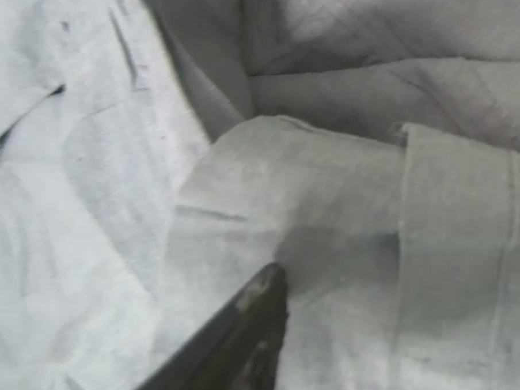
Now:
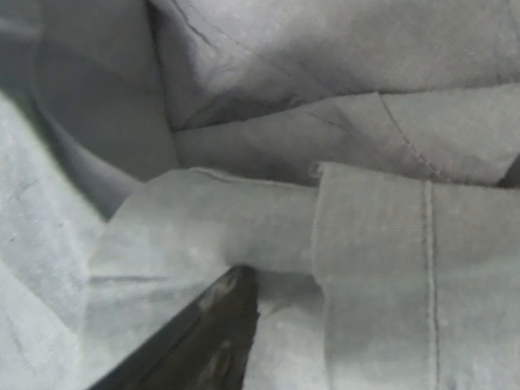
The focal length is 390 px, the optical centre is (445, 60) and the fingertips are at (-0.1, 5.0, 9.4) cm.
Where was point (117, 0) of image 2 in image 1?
out of view
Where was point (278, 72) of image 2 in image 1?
[363, 28]
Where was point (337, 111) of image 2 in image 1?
[419, 71]
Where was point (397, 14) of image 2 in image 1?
out of view
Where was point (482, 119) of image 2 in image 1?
out of view
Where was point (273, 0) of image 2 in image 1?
out of view
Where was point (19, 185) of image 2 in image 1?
[92, 109]
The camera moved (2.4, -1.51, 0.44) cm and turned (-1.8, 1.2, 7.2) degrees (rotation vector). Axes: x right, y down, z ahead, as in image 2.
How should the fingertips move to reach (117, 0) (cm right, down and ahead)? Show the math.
Same point in image 1: out of view, so can't triangulate
Depth by eye: about 12.5 cm
Right of the camera = (x - centre x) * depth / focal length = (117 - 445) * 12.5 / 390 = -10.5 cm
Down from the camera = (y - centre y) * depth / focal length = (0 - 60) * 12.5 / 390 = -1.9 cm
Offset = (right, down, depth) - fingertips = (-10.5, -1.9, 12.5) - (-0.1, 5.0, 9.4) = (-10.4, -6.9, 3.1) cm
Between the fingers? no
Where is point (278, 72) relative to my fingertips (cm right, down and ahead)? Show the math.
Same point in image 1: (363, 28)
Lens distortion: small
With the camera's turn undone = (363, 28) rotated by (1.8, -1.2, -7.2) degrees = (350, 27)
Disparity in x = 350 - 278 = 72 px
Pixels from centre = 350 - 445 = -95 px
Depth = (focal length * move right - pixels from centre * move ahead) / disparity = (390 * 2.4 - (-95) * 0.44) / 72 = (936 - (-41.8)) / 72 = 977.8 / 72 = 13.6 cm
Right of the camera = (x - centre x) * depth / focal length = (278 - 445) * 13.6 / 390 = -5.8 cm
Down from the camera = (y - centre y) * depth / focal length = (72 - 60) * 13.6 / 390 = 0.4 cm
Offset = (right, down, depth) - fingertips = (-5.8, 0.4, 13.6) - (-0.1, 5.0, 9.4) = (-5.7, -4.6, 4.2) cm
Between the fingers? no
